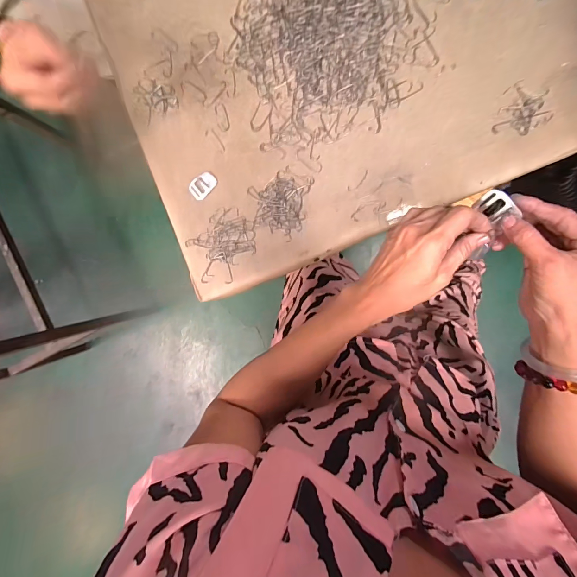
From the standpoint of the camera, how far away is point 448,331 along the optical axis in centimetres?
59.4

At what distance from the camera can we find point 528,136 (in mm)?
390

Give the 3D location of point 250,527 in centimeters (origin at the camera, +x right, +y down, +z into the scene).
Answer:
(-2.1, 13.4, 18.8)

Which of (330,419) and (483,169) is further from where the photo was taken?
(483,169)

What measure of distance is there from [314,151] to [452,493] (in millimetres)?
404

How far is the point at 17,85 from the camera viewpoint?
0.309 metres

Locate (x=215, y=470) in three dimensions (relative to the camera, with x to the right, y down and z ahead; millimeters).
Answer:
(-53, 131, 241)

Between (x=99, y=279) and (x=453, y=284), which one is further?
(x=99, y=279)

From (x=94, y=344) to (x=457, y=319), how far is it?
141.5cm

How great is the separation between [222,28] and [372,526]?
22.91 inches

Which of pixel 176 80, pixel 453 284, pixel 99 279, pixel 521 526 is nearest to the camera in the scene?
pixel 521 526

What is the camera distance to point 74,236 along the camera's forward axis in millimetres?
1371

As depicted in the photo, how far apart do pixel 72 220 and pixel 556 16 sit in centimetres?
157.7

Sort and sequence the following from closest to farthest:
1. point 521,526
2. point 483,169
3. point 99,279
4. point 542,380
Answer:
point 521,526 → point 542,380 → point 483,169 → point 99,279

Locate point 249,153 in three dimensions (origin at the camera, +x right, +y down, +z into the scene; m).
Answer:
(-0.054, -0.191, 0.449)

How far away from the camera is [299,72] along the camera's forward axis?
42.9 cm

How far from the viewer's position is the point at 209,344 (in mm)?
1314

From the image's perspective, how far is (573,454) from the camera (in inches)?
11.74

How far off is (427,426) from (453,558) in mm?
148

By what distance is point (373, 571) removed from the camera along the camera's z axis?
0.594 feet

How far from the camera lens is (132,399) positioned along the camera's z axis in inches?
55.31

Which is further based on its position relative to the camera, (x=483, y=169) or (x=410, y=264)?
(x=483, y=169)

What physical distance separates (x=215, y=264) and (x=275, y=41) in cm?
31.7
